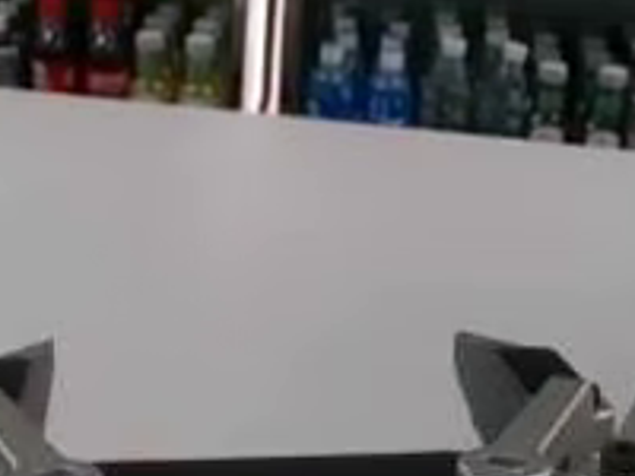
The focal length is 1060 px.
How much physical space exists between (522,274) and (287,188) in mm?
128

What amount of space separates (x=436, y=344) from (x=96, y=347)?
0.136 m

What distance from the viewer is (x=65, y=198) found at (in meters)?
0.515

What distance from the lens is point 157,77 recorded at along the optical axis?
1.447 metres

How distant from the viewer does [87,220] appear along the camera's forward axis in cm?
49.7

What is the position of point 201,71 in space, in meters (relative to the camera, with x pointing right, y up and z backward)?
(-0.160, 0.228, -1.432)

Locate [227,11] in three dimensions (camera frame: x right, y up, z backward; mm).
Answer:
(-133, 330, -1520)

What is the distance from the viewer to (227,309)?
0.441 metres

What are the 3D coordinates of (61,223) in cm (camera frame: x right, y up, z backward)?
(-12.1, 0.7, -49.3)

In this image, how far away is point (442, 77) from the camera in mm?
1413

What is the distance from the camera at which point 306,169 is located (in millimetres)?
561

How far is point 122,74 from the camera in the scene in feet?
4.757

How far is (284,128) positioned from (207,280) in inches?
6.70

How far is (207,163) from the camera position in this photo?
55.9 cm

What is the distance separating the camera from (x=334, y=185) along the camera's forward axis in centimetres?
54.8

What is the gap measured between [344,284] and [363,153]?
0.140m
